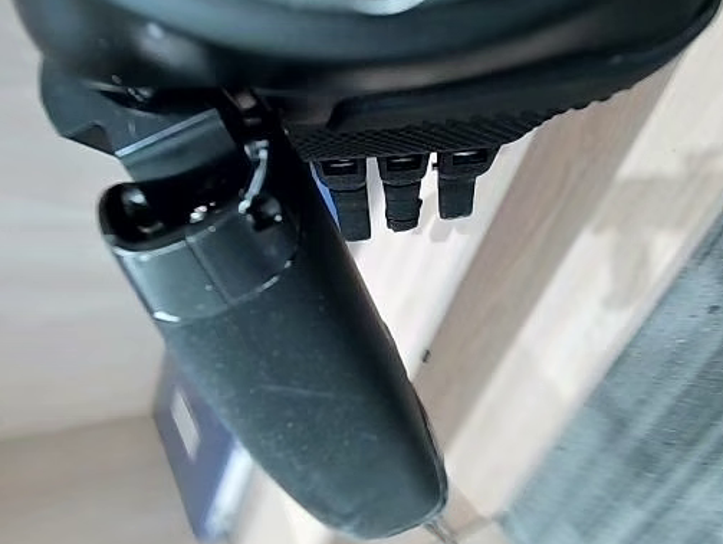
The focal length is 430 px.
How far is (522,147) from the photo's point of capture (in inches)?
10.24

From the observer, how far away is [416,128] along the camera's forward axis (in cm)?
7.6

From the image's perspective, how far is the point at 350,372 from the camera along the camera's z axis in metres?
0.063

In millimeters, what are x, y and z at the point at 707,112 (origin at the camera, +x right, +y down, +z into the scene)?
(372, -171, 478)

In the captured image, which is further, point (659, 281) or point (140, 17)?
point (659, 281)

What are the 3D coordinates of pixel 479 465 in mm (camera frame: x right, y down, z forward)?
(182, 299, 680)

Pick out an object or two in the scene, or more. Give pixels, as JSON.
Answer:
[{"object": "blue folder", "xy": [204, 467]}]

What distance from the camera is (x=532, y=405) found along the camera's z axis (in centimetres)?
62.2

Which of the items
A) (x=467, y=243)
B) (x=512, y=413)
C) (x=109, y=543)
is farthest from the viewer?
(x=512, y=413)

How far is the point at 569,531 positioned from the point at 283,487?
73.9 centimetres

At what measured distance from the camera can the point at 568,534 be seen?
64.6 centimetres

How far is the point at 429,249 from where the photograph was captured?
0.942ft

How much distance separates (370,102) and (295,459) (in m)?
0.054

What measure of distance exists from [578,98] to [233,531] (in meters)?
0.548

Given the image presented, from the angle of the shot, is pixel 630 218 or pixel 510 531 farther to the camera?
pixel 510 531

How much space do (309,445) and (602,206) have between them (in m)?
0.583

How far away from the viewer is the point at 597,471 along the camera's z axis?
618 millimetres

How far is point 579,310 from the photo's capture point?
0.573 m
